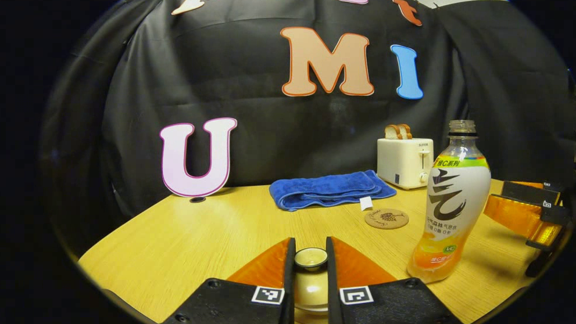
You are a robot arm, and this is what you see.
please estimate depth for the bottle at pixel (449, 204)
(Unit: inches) That's 3.7 in.
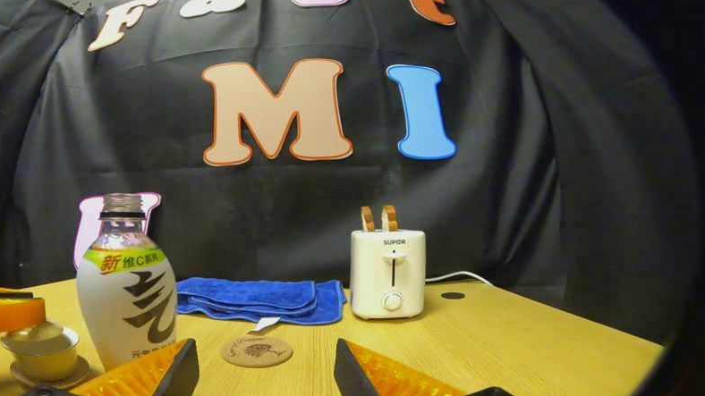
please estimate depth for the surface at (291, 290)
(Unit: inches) That's 23.2 in.
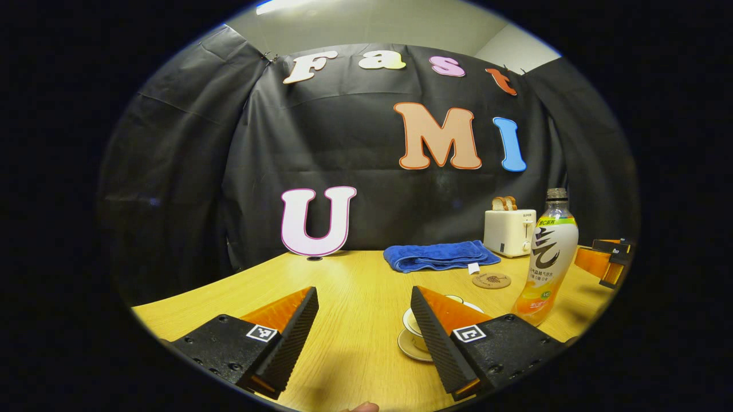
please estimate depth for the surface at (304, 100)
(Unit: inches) That's 26.1 in.
